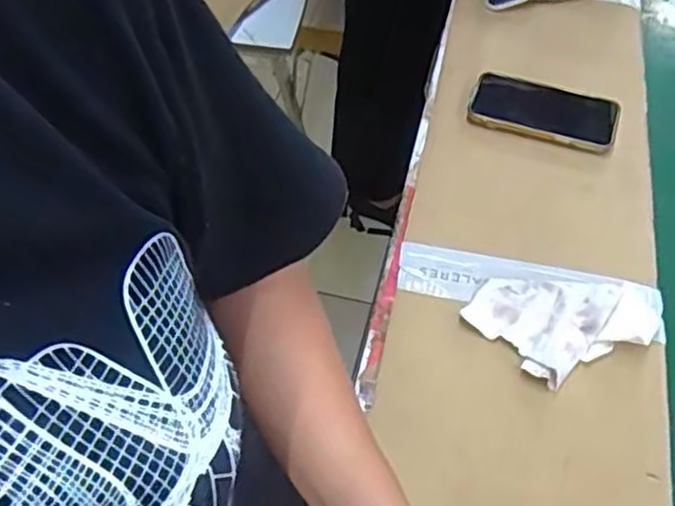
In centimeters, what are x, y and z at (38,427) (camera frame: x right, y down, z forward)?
(-9.5, 5.6, 22.8)

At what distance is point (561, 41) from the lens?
0.887 meters

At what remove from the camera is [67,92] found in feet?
0.728

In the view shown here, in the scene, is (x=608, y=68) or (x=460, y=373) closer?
(x=460, y=373)

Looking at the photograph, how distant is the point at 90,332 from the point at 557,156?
62.8 centimetres

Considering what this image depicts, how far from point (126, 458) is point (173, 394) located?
28mm

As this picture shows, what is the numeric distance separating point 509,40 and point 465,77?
102 mm

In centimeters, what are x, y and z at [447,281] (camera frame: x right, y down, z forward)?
(10.5, 2.7, 67.1)

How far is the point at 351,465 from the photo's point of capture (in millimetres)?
371

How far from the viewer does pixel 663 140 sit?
868 mm

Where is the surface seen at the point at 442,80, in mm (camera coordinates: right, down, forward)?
(123, -203, 831)

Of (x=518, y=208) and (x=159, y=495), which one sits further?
(x=518, y=208)

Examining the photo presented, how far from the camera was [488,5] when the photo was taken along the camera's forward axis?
0.922 m

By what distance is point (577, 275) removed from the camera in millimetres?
668

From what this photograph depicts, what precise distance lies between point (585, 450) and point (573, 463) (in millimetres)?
15

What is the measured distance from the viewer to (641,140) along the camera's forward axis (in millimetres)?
779

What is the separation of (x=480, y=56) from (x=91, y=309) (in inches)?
28.22

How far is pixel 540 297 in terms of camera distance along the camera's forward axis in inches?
25.49

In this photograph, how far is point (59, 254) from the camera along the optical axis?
225 millimetres

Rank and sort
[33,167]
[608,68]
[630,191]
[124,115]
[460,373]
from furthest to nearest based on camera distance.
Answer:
[608,68] > [630,191] > [460,373] > [124,115] > [33,167]

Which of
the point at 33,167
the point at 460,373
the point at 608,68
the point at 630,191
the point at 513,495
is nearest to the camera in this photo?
the point at 33,167

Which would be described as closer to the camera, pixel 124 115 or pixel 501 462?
pixel 124 115

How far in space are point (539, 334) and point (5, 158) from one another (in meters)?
0.512
